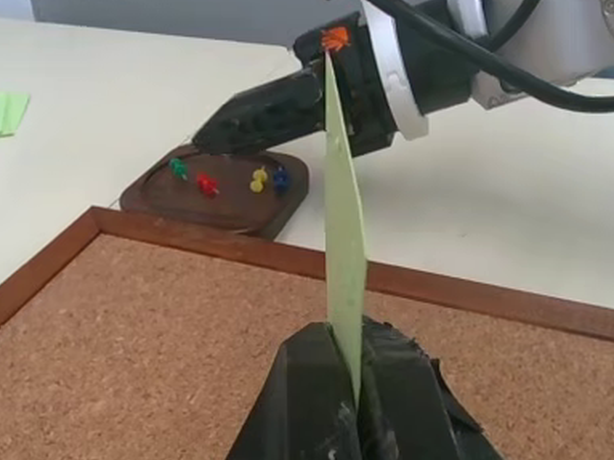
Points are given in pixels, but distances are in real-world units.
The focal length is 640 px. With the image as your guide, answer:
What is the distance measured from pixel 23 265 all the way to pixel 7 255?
0.035m

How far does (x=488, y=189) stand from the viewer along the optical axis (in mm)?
351

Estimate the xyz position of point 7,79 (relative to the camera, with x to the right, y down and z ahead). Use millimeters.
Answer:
(-253, -127, 539)

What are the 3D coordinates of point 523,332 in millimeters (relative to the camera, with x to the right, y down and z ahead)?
(84, 40, 246)

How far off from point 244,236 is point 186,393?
0.098 m

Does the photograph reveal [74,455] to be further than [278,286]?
No

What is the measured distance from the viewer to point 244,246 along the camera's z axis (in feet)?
0.963

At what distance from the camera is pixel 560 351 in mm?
237

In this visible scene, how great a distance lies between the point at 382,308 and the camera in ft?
0.849

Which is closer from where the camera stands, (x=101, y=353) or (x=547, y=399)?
(x=547, y=399)

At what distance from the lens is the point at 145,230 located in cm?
30.6

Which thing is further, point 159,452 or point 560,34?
point 560,34

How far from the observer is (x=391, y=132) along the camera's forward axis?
297 mm

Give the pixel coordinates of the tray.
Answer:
[217, 197]

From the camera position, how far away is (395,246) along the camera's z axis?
307 millimetres

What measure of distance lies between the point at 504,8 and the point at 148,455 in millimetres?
216

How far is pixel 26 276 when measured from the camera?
278 mm

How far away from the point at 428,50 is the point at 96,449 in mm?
203
